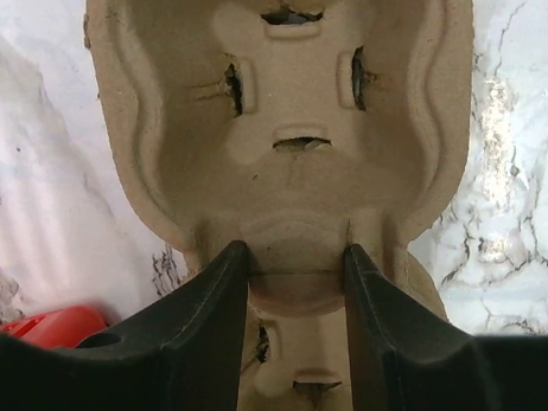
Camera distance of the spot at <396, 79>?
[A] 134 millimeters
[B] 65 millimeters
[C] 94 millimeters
[A] 134 millimeters
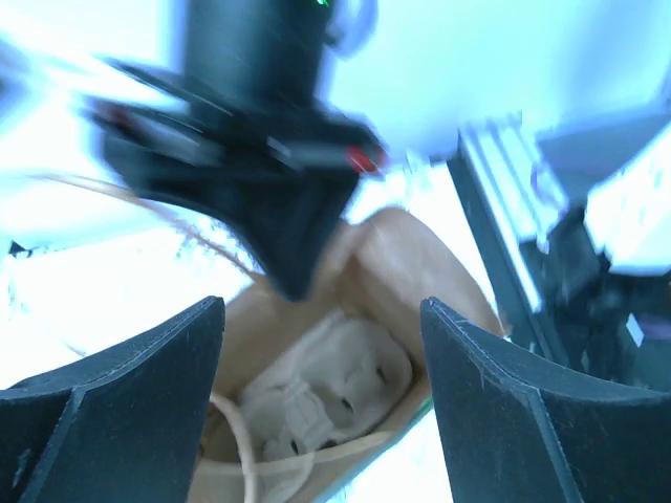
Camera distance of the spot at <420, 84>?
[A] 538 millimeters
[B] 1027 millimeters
[A] 538 millimeters
